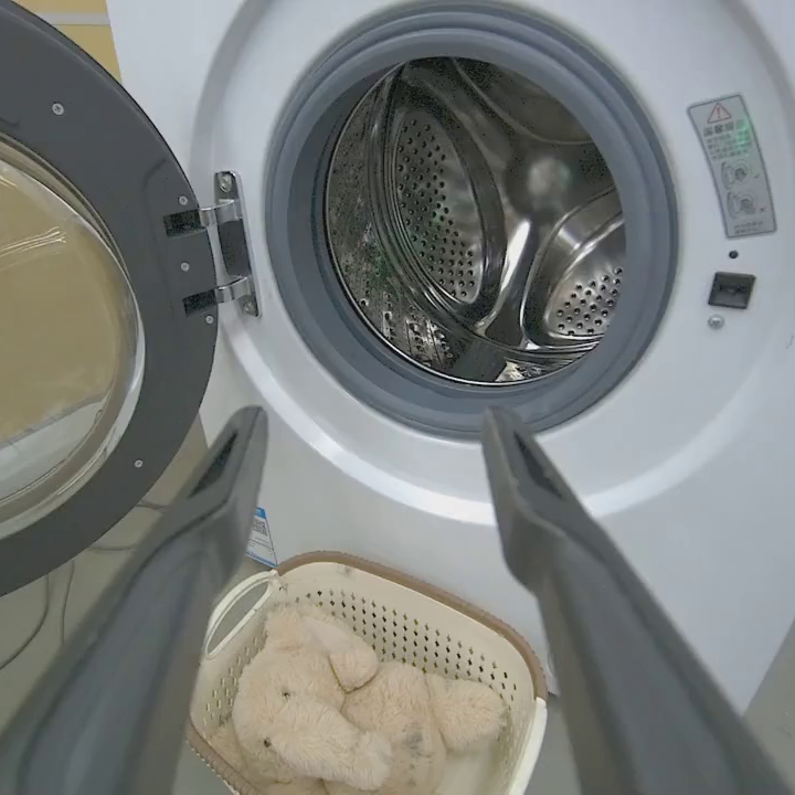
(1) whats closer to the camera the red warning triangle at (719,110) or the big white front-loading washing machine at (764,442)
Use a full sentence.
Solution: Of the red warning triangle at (719,110) and the big white front-loading washing machine at (764,442), the one in front from the camera's view is the red warning triangle.
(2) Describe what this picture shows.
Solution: A two-fingered grey gripper is in front of an open white front-loading washing machine with an empty metal drum, and a cream basket holding a fluffy beige stuffed animal sits below.
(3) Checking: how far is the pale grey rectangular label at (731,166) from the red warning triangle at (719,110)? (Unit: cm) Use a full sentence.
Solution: The Euclidean distance from the pale grey rectangular label at (731,166) to the red warning triangle at (719,110) measures 3.2 cm.
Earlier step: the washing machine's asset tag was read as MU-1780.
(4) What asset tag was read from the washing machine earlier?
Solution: MU-1780
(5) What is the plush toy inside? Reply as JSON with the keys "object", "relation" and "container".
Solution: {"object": "plush toy", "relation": "in", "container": "basket"}
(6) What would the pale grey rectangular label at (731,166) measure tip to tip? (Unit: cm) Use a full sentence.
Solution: The maximum extent of the pale grey rectangular label at (731,166) is roughly 8.2 cm.
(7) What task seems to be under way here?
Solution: It looks like a stuffed animal is being moved between the laundry basket and the washing machine.
